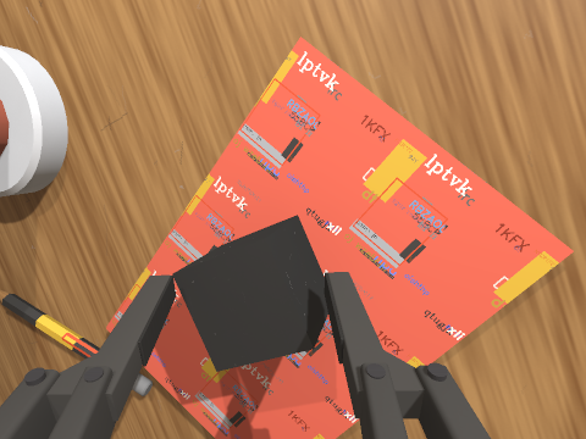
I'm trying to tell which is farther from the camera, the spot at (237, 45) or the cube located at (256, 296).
The spot at (237, 45), I'd say.
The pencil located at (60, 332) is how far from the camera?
Roughly 23.8cm from the viewpoint.
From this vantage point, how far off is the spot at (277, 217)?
Approximately 17.5cm.
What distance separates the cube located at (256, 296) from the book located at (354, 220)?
Straight line: 5.8cm.
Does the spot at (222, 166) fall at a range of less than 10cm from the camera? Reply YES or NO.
NO
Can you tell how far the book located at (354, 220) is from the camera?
The camera is 16.6cm from the book located at (354, 220).
